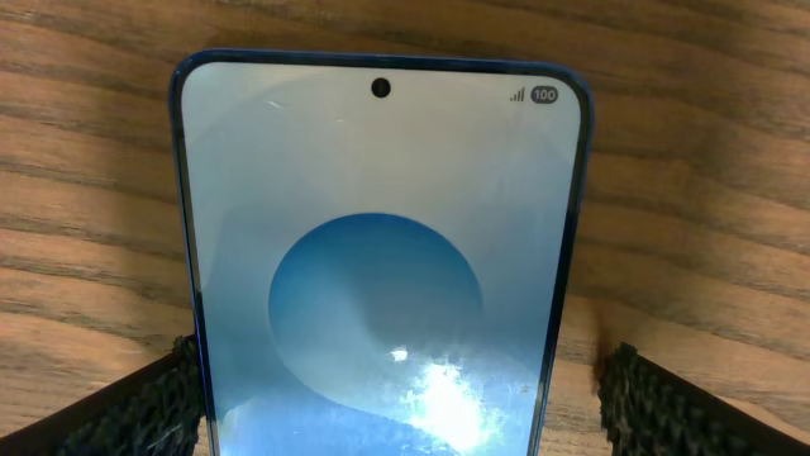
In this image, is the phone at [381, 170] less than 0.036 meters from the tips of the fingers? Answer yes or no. no
